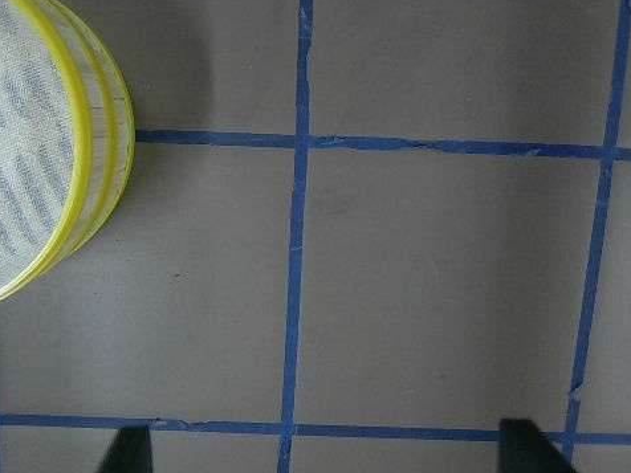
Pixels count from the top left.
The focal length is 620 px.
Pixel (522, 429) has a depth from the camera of 14.2 centimeters.
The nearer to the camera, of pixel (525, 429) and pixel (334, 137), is pixel (525, 429).
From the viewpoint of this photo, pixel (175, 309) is 48.9 centimeters away.
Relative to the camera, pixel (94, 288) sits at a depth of 48.1 centimeters.
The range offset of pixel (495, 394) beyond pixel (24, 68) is 15.9 centimeters.
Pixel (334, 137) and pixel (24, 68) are 22.1 centimeters apart.
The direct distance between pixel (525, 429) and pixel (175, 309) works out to 38.1 centimeters.
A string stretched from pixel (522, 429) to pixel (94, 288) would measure 40.5 centimeters.
